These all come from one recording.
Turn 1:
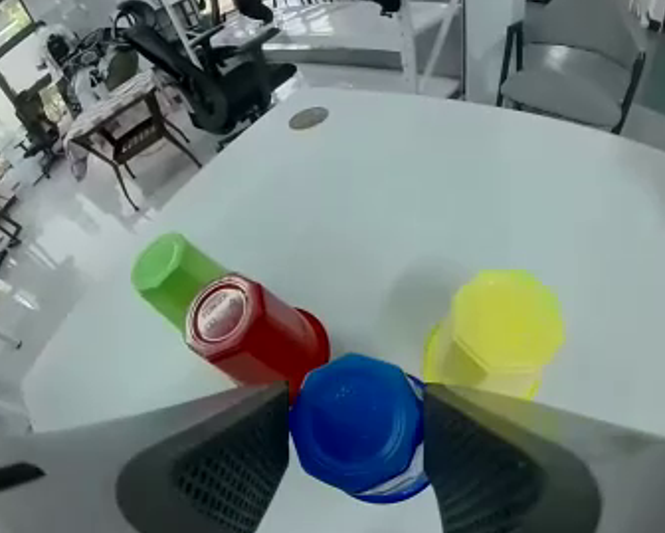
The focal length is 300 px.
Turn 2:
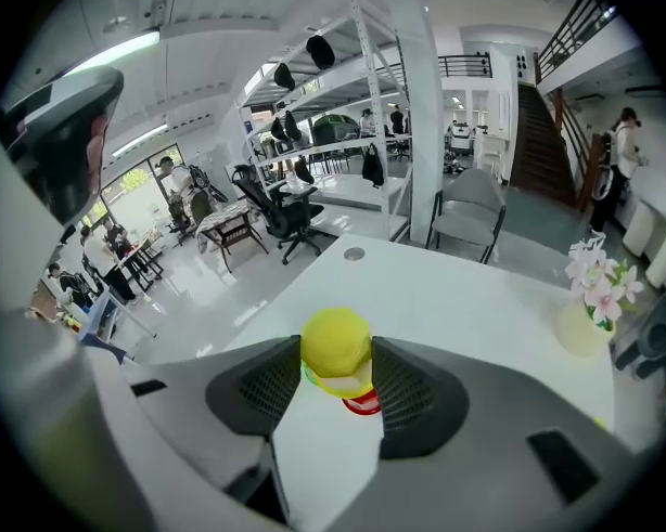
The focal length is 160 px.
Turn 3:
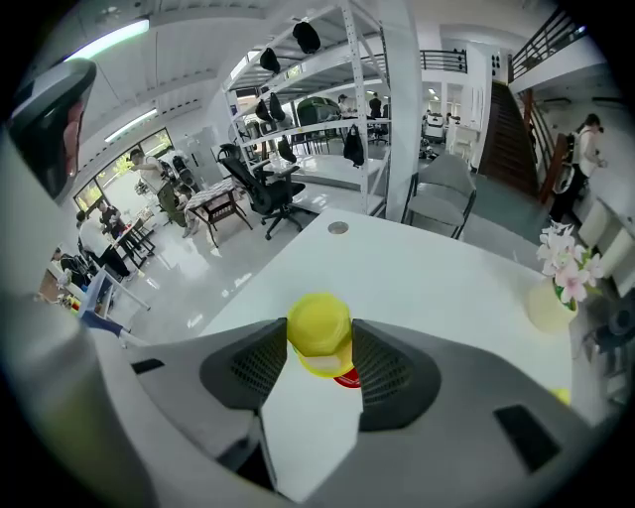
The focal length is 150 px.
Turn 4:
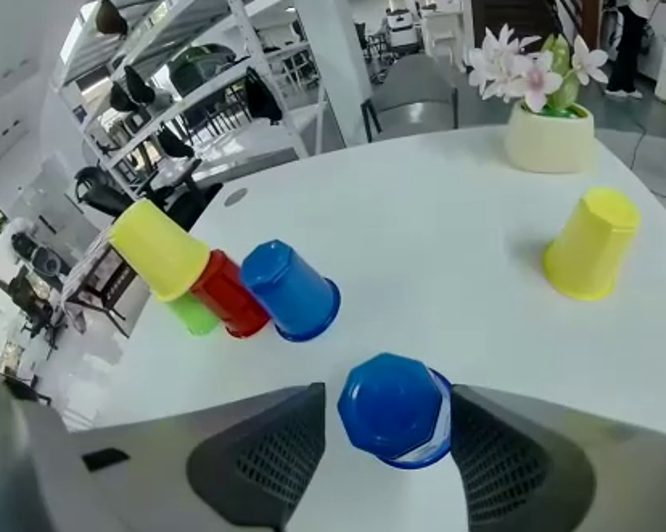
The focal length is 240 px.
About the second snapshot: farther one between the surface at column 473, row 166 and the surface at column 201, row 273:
surface at column 473, row 166
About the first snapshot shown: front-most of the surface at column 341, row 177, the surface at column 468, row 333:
surface at column 468, row 333
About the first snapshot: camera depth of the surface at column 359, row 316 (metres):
0.213
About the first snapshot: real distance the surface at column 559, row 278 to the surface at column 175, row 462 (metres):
0.235
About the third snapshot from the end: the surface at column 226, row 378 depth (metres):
0.051
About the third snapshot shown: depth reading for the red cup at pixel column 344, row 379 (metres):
0.161
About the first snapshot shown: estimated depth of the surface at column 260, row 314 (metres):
0.145
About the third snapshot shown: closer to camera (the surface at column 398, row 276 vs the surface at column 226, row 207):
surface at column 398, row 276
